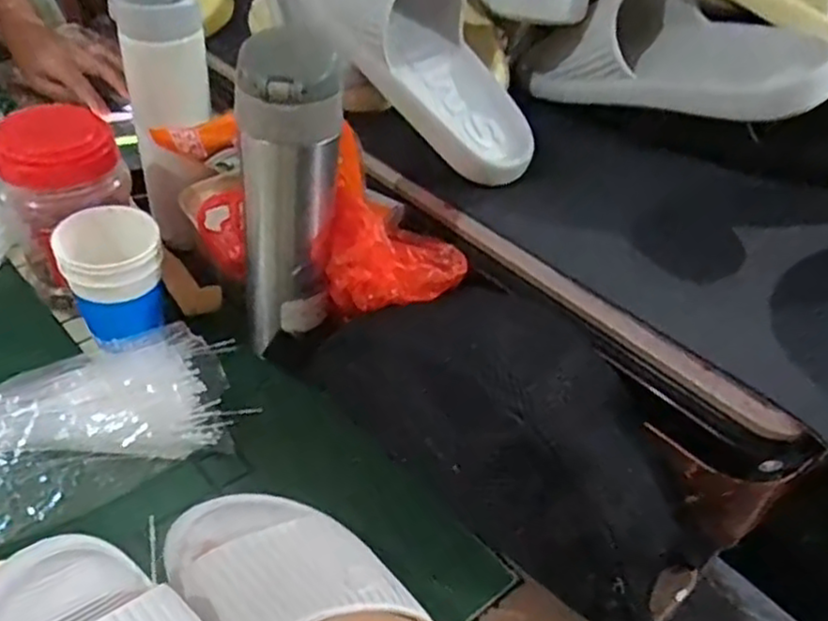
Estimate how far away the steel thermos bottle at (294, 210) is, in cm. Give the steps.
Opposite edges: (288, 24), (288, 334)
Real span ≈ 20.9 cm
Span in the image = 334 - 24 = 310 px
Focal length ≈ 730 px
Distance from the camera = focal length × real span / span in the image = 730 × 20.9 / 310 = 49.2 cm
